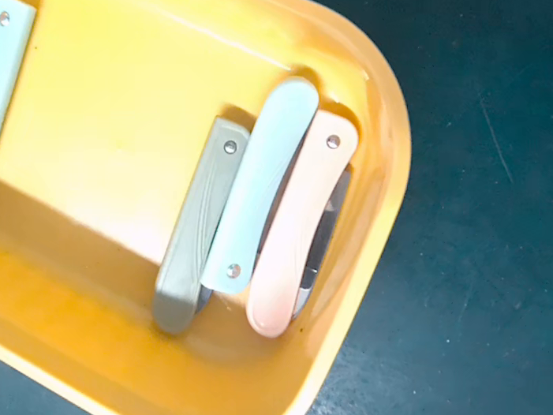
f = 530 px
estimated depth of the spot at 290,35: 0.23 m
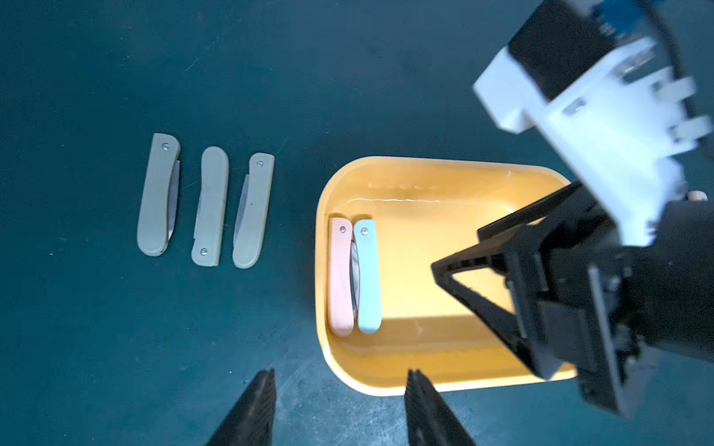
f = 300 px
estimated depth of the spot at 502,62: 0.12 m
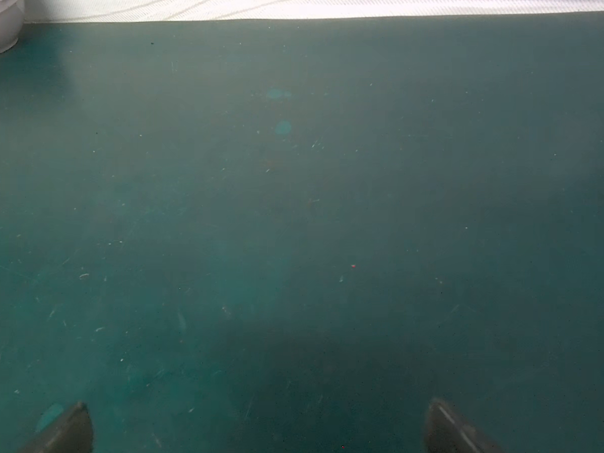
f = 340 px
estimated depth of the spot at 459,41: 0.36 m
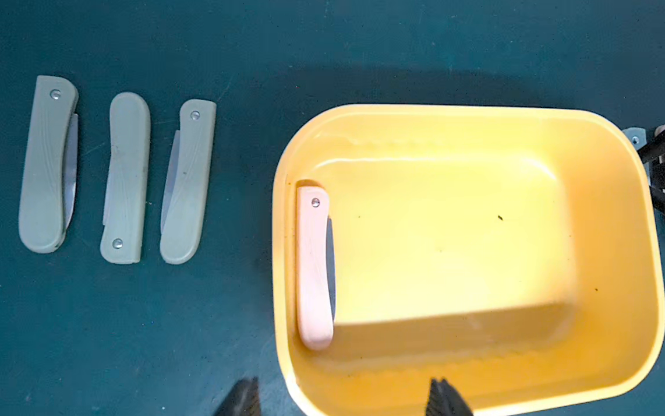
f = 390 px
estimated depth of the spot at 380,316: 0.27 m
